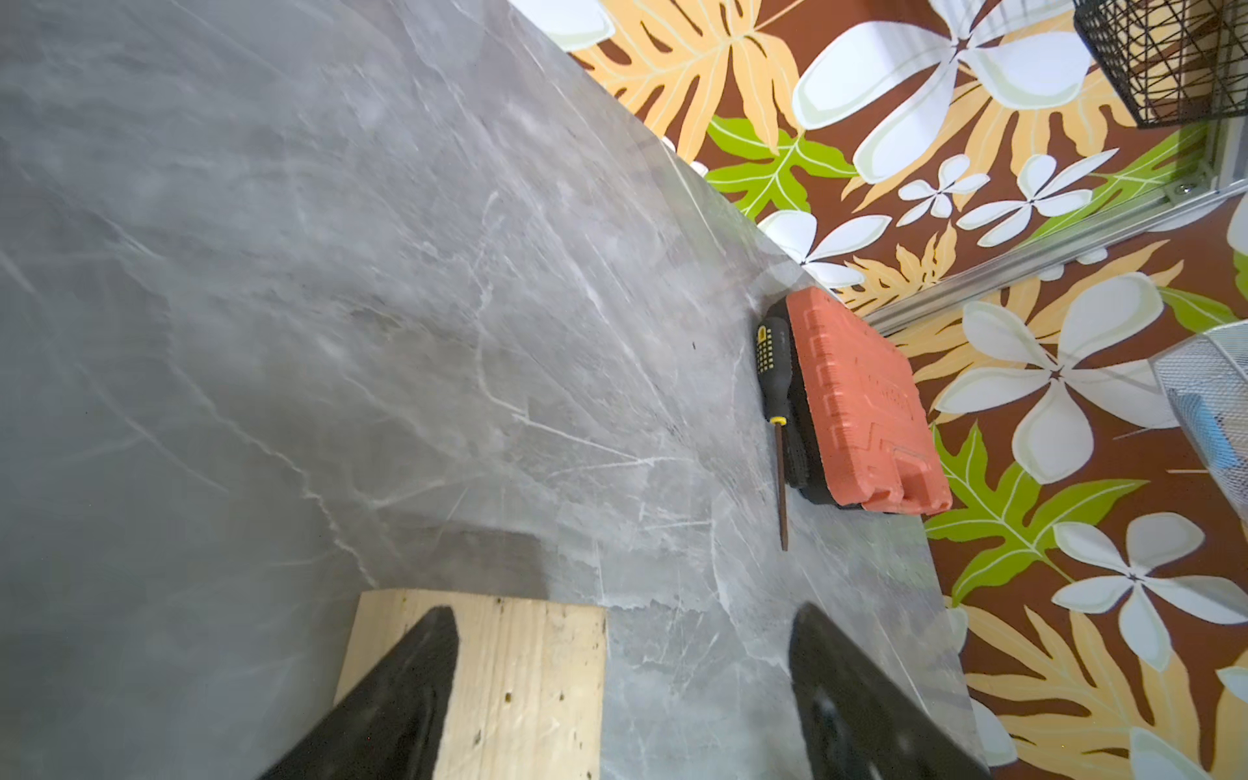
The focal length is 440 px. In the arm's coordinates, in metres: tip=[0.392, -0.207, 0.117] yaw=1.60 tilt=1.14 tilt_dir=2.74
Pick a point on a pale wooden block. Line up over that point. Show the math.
Pale wooden block: pixel (522, 729)
Going straight down, the gripper lands at: (482, 635)
Gap right in the image ~ 0.017 m
Gap up in the image ~ -0.025 m
Image right, in the arm's axes = (cos(yaw), sin(yaw)) = (cos(1.60), sin(1.60)) = (-0.029, 1.000)
Image up, in the arm's axes = (-sin(yaw), cos(yaw)) = (-1.000, -0.029)
Move = gap right * image right + gap up * image up = 0.017 * (-0.029, 1.000) + (-0.025) * (-1.000, -0.029) = (0.025, 0.018) m
New position = tip + move = (0.392, -0.207) + (0.025, 0.018) = (0.417, -0.189) m
Distance to move = sqrt(0.025**2 + 0.018**2) = 0.031 m
Lined up to begin with (within 0.02 m)? 0.031 >= 0.02, so no
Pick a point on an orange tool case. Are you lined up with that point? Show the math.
Orange tool case: pixel (864, 459)
Going straight down, the gripper lands at: (482, 635)
Gap right in the image ~ 0.308 m
Gap up in the image ~ 0.122 m
Image right, in the arm's axes = (cos(yaw), sin(yaw)) = (cos(1.60), sin(1.60)) = (-0.029, 1.000)
Image up, in the arm's axes = (-sin(yaw), cos(yaw)) = (-1.000, -0.029)
Move = gap right * image right + gap up * image up = 0.308 * (-0.029, 1.000) + 0.122 * (-1.000, -0.029) = (-0.131, 0.304) m
New position = tip + move = (0.392, -0.207) + (-0.131, 0.304) = (0.261, 0.097) m
Distance to move = sqrt((-0.131)**2 + 0.304**2) = 0.331 m
Lined up (within 0.02 m)? 0.331 >= 0.02, so no
